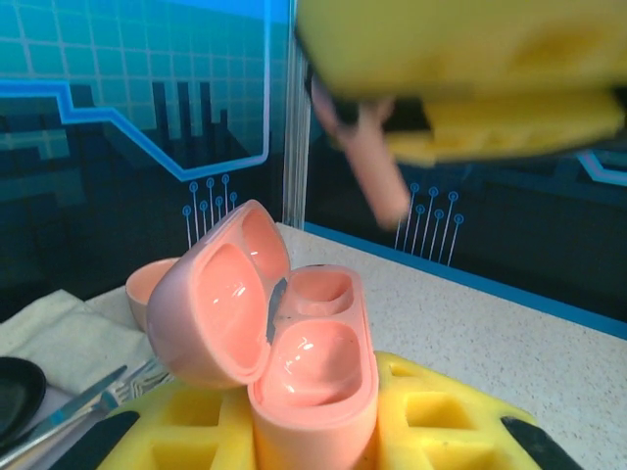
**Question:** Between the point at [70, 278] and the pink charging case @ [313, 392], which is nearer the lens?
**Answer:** The pink charging case @ [313, 392]

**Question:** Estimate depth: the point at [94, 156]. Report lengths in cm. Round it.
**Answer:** About 51 cm

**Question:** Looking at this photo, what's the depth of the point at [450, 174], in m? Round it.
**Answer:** About 0.68 m

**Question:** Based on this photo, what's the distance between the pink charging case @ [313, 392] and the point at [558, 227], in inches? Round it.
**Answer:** About 26 in

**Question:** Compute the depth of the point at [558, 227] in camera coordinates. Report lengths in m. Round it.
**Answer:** About 0.60 m

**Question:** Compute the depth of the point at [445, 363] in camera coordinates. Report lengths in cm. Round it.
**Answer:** About 47 cm

